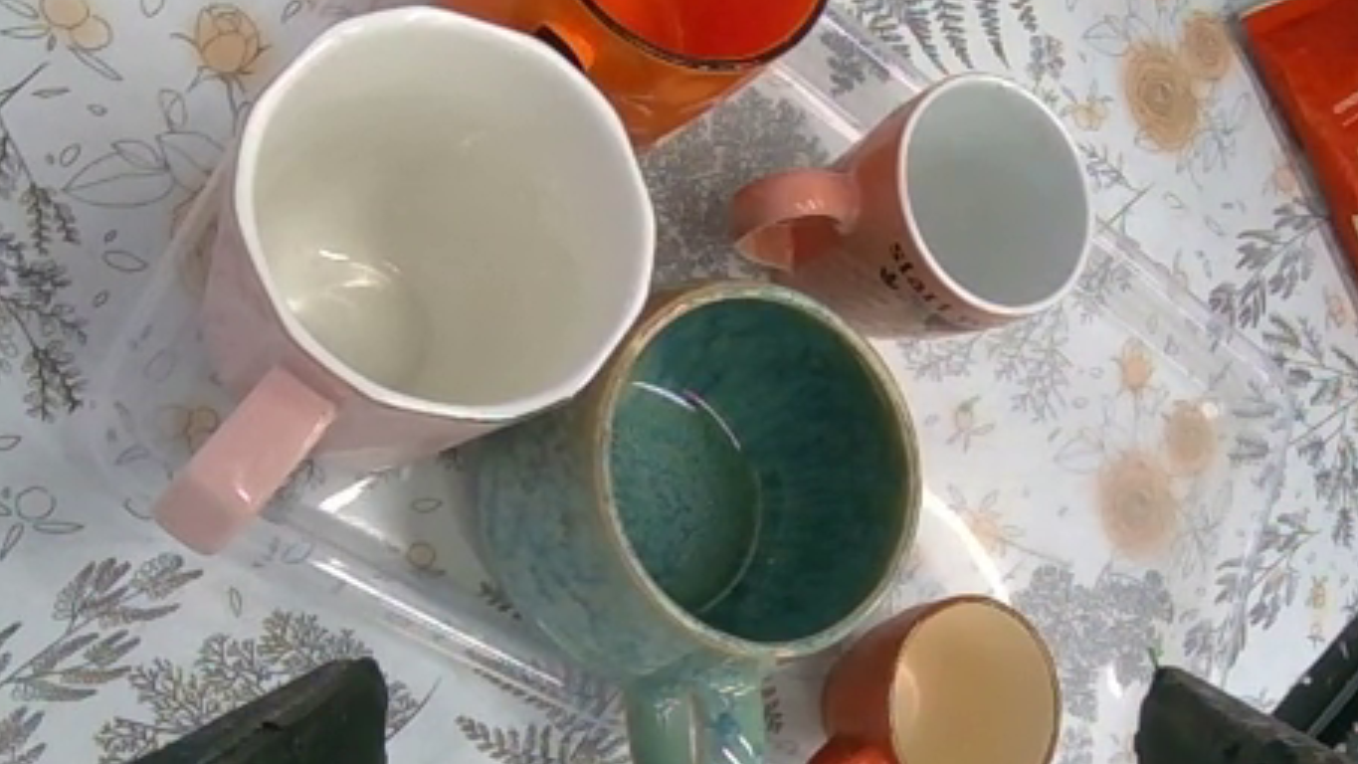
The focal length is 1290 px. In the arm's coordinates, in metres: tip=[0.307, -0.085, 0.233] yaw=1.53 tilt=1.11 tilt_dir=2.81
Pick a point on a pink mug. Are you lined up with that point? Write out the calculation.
Pink mug: at (998, 222)
Spot straight below the gripper: (347, 716)
Gap right in the image ≈ 0.164 m
Gap up in the image ≈ 0.146 m
Image right, in the arm's axes = (cos(yaw), sin(yaw)) = (cos(1.53), sin(1.53)) = (0.041, 0.999)
Image up, in the arm's axes = (-sin(yaw), cos(yaw)) = (-0.999, 0.041)
Move = gap right × image right + gap up × image up = 0.164 × (0.041, 0.999) + 0.146 × (-0.999, 0.041) = (-0.139, 0.170) m
Target = tip + move = (0.307, -0.085) + (-0.139, 0.170) = (0.168, 0.085) m
Length of the move = √((-0.139)² + 0.170²) = 0.220 m
Lined up (within 0.02 m)? 0.220 ≥ 0.02, so no
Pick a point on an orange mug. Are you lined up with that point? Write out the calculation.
Orange mug: at (944, 690)
Spot straight below the gripper: (347, 716)
Gap right in the image ≈ 0.156 m
Gap up in the image ≈ 0.008 m
Image right, in the arm's axes = (cos(yaw), sin(yaw)) = (cos(1.53), sin(1.53)) = (0.041, 0.999)
Image up, in the arm's axes = (-sin(yaw), cos(yaw)) = (-0.999, 0.041)
Move = gap right × image right + gap up × image up = 0.156 × (0.041, 0.999) + 0.008 × (-0.999, 0.041) = (-0.002, 0.156) m
Target = tip + move = (0.307, -0.085) + (-0.002, 0.156) = (0.305, 0.071) m
Length of the move = √((-0.002)² + 0.156²) = 0.156 m
Lined up (within 0.02 m)? 0.156 ≥ 0.02, so no
